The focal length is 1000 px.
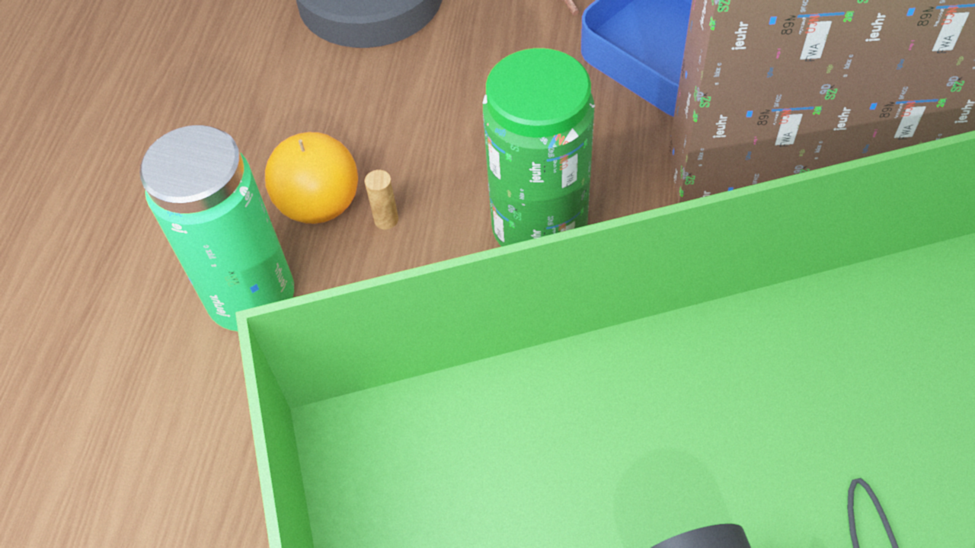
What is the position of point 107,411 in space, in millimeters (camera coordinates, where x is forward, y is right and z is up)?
(669, -253, -92)

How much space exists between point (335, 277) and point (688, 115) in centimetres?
27.2

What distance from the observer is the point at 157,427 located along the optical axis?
2.168ft

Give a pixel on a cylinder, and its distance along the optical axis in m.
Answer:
[382,199], 0.711 m

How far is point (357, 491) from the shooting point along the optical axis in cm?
62.7

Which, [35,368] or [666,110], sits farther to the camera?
[666,110]

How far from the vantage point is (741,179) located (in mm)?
717

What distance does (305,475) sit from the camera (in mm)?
634

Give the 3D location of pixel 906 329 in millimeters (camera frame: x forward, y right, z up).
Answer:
(670, 280, -37)

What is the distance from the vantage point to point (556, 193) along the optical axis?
2.125ft

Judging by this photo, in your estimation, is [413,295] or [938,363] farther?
[938,363]

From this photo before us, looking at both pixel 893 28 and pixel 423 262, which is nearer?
pixel 893 28

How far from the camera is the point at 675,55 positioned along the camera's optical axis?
0.819 metres

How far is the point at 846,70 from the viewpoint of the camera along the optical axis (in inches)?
24.75

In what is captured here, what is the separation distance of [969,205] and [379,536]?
445 mm

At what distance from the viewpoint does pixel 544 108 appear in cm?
59.9

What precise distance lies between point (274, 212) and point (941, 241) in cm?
48.2

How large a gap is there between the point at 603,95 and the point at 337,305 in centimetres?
33.0
